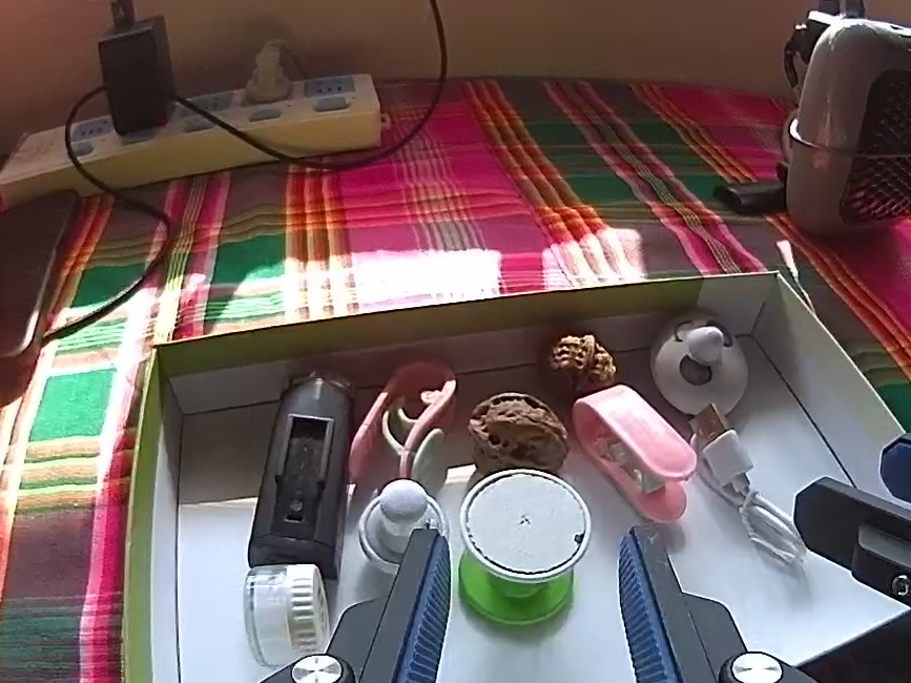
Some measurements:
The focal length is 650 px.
If pixel rows were numbered from the bottom of the photo upward, which of the black cylinder @ <302, 478> or the grey heater would sit on a lower-numbered row? the black cylinder
After a quarter turn clockwise, is the pink clip below or above the black cylinder @ <302, 478>? below
Pushing the round white gadget rightward: does that bring it nearer the image centre? no
A person facing the same way as the camera: which side of the grey heater is the pink clip on for them, right or left? left
Splitting the image with a vertical line between the green spool and the power strip, is the power strip in the right or left part? left
If the camera panned right, would the black cylinder @ <302, 478>'s distance from the centre of the view grow? yes
